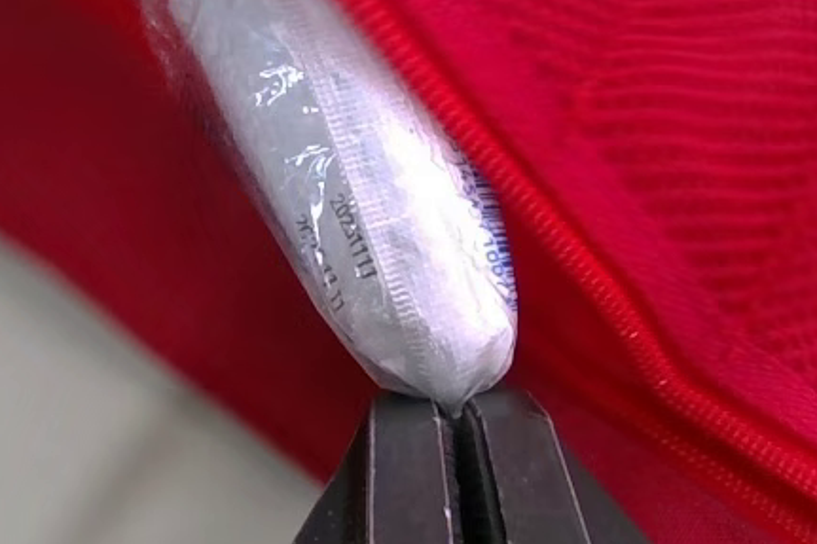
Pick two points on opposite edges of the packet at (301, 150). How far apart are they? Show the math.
True span ≈ 2.1 cm
Edges: (248, 186), (401, 84)
Span in pixels = √((401 - 248)² + (186 - 84)²) = 184 px
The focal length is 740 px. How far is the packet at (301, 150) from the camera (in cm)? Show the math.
Depth = focal length · true span / span in pixels = 740 · 2.1 / 184 = 8.4 cm
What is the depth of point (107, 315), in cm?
10.1
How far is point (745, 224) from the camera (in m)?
0.099
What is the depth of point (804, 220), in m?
0.103
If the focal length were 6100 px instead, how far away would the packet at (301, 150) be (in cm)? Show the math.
Depth = focal length · true span / span in pixels = 6100 · 2.1 / 184 = 69.6 cm
